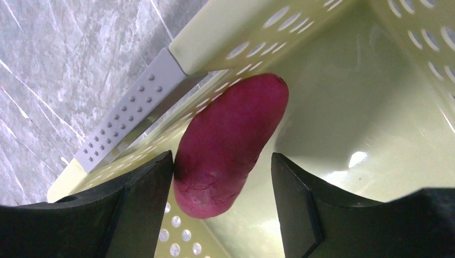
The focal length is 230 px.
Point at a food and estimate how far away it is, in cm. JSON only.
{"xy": [231, 129], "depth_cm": 11.8}
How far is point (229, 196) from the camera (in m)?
0.14
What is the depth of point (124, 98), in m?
0.08
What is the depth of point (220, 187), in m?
0.13
